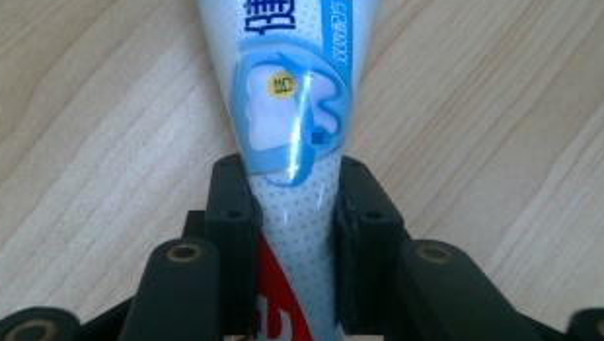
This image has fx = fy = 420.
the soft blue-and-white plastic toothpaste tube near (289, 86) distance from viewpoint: 88 millimeters
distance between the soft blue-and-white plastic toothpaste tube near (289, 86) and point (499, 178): 90 millimeters
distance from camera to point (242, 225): 78 millimeters
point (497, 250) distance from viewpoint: 141 millimeters
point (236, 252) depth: 78 millimeters
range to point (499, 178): 145 millimeters
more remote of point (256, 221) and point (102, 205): Point (102, 205)
